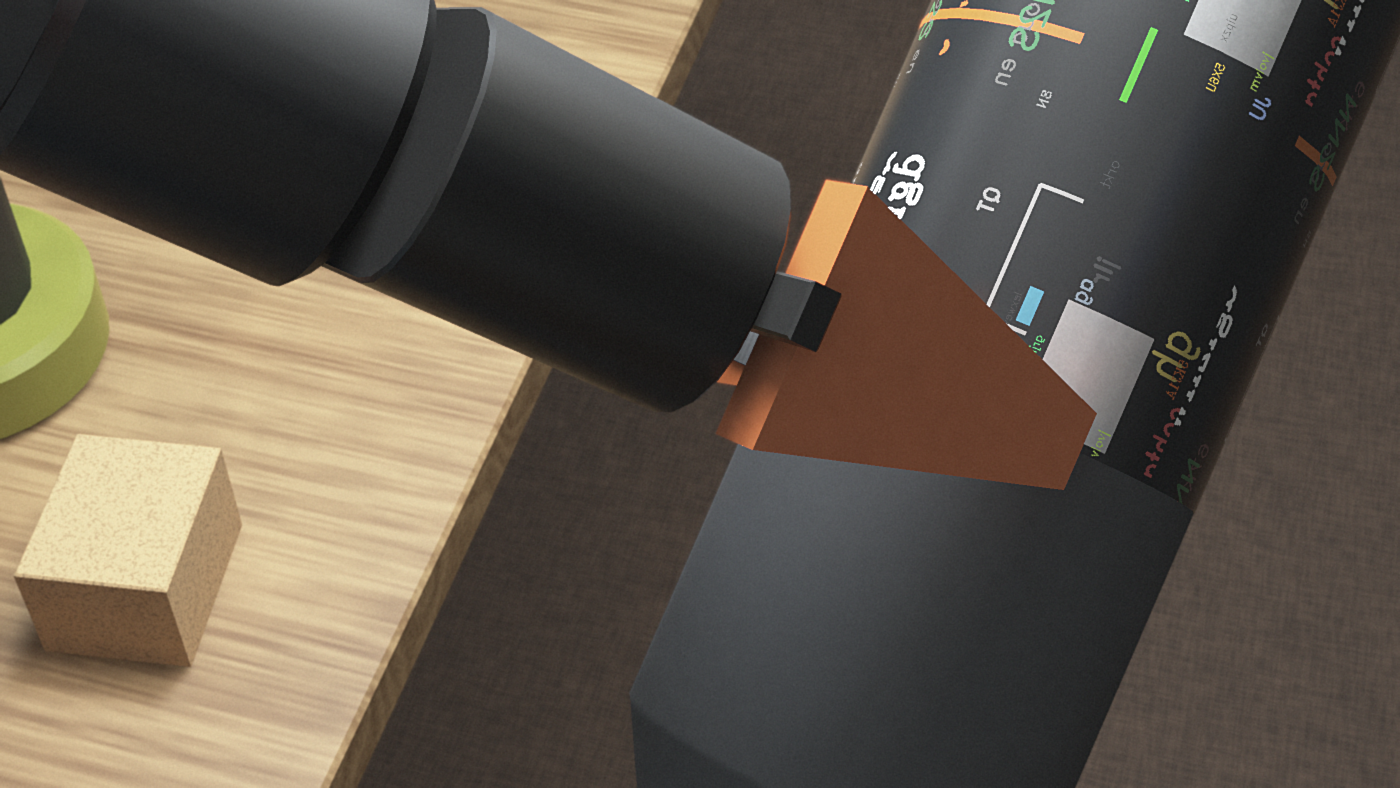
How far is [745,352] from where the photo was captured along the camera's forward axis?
43.2cm

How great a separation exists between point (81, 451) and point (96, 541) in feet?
0.137

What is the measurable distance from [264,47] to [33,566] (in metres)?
0.413

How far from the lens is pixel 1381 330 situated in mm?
1901

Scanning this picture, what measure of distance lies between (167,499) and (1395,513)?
1321mm

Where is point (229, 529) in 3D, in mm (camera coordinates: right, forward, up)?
(-168, 726, -48)

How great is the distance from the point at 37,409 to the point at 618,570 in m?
0.979

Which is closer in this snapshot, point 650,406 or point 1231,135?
point 650,406

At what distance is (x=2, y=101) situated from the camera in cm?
30.6

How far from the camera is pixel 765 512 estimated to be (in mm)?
380

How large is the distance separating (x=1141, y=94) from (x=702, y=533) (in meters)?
0.119

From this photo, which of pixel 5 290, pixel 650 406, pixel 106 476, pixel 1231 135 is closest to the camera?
pixel 650 406

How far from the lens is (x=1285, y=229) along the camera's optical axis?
379 mm

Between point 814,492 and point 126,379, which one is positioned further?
point 126,379

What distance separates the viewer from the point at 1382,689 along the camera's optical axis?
1.635 meters

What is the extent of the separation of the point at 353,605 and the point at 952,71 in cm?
39.9

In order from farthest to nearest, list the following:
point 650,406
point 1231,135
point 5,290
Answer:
1. point 5,290
2. point 1231,135
3. point 650,406

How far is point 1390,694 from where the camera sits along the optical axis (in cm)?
163.1

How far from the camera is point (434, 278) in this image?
0.999 feet

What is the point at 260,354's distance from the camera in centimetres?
79.9

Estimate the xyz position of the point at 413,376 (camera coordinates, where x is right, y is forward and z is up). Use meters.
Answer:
(-0.111, 0.791, 0.007)

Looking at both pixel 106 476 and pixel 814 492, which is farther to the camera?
pixel 106 476

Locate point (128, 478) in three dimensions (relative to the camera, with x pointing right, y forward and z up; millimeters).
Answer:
(-196, 699, -29)
